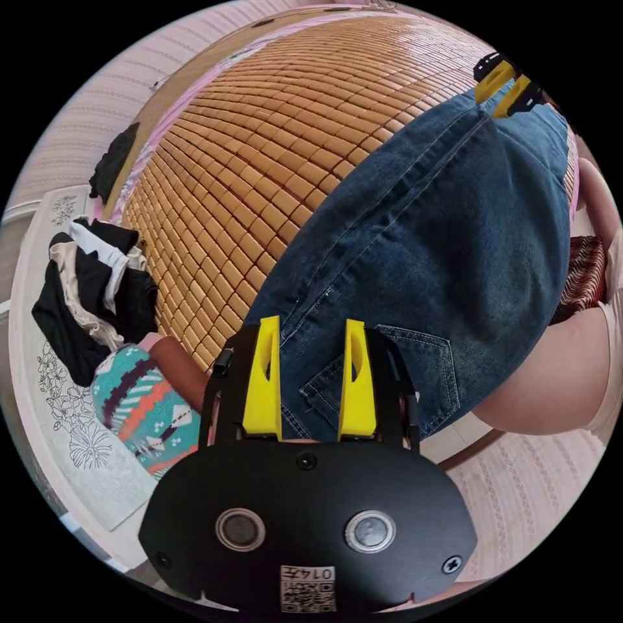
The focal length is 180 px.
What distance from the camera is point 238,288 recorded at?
23.9 cm

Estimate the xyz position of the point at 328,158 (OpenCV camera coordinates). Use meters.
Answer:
(0.016, -0.199, 0.176)

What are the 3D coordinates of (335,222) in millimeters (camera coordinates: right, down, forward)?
(19, -91, 160)

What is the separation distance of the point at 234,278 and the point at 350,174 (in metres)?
0.194

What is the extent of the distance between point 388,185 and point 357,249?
0.074m

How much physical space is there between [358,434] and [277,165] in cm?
29.3

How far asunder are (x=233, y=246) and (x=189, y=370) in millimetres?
212

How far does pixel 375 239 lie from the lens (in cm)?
15.9

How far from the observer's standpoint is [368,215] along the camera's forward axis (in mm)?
153

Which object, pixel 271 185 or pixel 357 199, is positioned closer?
pixel 357 199

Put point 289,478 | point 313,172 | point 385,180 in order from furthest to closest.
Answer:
point 313,172
point 385,180
point 289,478

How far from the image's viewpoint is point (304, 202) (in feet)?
0.640

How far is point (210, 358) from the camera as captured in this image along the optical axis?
0.919ft

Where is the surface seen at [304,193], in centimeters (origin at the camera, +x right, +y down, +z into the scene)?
(-1.4, -15.2, 19.3)

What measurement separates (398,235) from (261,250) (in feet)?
0.534

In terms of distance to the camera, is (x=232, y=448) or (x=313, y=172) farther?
(x=313, y=172)

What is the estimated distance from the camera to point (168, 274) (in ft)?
0.930

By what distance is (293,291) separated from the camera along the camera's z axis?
0.185 m

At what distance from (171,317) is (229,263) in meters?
0.188

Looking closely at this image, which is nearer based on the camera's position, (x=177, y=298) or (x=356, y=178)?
(x=356, y=178)

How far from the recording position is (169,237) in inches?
10.65

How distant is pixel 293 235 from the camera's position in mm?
206

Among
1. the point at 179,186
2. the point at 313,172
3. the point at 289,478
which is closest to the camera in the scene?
the point at 289,478
